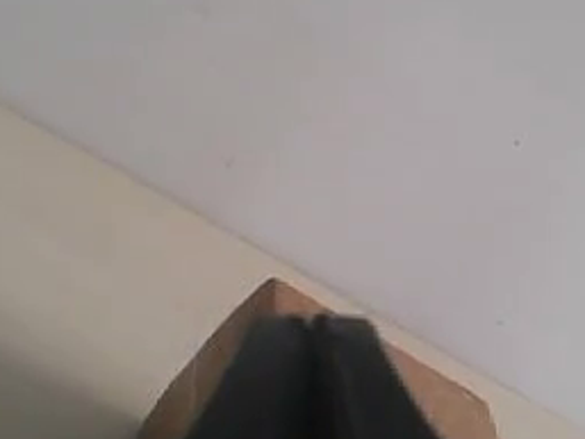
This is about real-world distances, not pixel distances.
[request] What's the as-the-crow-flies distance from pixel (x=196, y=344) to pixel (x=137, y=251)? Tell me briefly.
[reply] Approximately 7.2cm.
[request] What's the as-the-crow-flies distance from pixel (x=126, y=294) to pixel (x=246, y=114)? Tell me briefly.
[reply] Approximately 15.4cm.
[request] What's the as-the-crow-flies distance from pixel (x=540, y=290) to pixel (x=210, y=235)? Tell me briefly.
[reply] Approximately 24.9cm.
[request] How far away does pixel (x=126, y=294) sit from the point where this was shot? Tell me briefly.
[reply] Close to 62.5cm.
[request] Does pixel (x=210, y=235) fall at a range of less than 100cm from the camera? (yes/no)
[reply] yes
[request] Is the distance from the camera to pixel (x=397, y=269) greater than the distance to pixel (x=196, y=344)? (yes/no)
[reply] yes
